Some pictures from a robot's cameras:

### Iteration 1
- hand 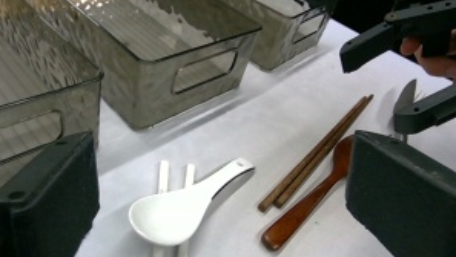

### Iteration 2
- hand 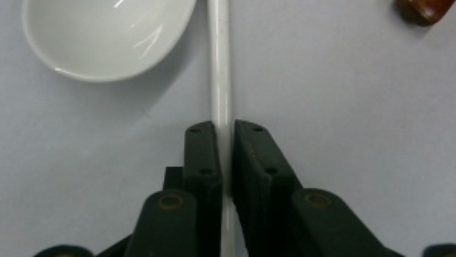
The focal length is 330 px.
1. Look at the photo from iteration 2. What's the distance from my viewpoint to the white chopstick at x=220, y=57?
Approx. 0.108 metres.
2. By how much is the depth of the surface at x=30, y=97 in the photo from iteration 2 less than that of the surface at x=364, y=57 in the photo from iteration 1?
0.162 metres.
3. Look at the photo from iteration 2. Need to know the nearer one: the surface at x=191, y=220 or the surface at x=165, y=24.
The surface at x=191, y=220.
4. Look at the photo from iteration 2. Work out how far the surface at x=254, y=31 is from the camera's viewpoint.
Approx. 0.111 metres.
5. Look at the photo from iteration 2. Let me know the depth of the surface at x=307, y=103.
Approx. 0.114 metres.
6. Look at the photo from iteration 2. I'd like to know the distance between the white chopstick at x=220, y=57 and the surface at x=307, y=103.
Approx. 0.033 metres.
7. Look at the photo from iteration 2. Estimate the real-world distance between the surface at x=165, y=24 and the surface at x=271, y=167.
Approx. 0.053 metres.
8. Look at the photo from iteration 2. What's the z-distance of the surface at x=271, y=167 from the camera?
Approx. 0.075 metres.
